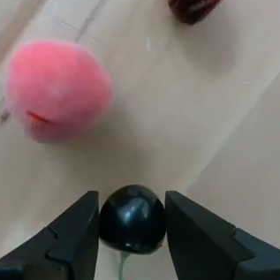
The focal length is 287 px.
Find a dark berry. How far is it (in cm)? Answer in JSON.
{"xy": [132, 219], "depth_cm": 9.9}
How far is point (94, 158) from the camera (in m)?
0.113
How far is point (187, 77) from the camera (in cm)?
11.3
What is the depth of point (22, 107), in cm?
8.0
